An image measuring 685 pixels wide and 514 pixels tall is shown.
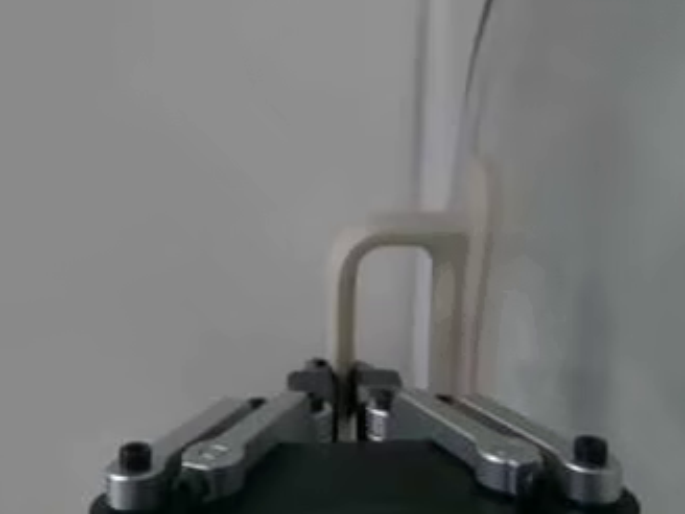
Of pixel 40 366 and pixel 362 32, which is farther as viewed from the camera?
pixel 40 366

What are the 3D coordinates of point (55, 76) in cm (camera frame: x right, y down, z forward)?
(-23.8, -14.9, 54.6)

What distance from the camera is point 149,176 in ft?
1.893

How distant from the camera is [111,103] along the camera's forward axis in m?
0.556

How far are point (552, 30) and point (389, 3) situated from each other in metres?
0.287

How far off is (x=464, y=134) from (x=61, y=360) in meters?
0.423

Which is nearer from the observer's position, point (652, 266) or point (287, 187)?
point (652, 266)

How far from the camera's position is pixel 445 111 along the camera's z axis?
1.609 ft

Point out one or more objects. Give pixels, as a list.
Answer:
- glass lid (675, 243)

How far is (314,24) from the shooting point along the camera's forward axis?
0.547 m

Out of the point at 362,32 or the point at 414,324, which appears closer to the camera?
the point at 362,32

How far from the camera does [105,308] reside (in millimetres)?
613

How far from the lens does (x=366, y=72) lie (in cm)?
56.2

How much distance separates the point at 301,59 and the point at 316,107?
4.1 cm

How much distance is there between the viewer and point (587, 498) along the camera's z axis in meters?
0.153

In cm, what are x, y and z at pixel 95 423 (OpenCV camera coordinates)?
(-23.5, 15.7, 64.8)

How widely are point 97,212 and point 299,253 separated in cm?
18.0

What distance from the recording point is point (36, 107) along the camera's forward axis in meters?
0.553
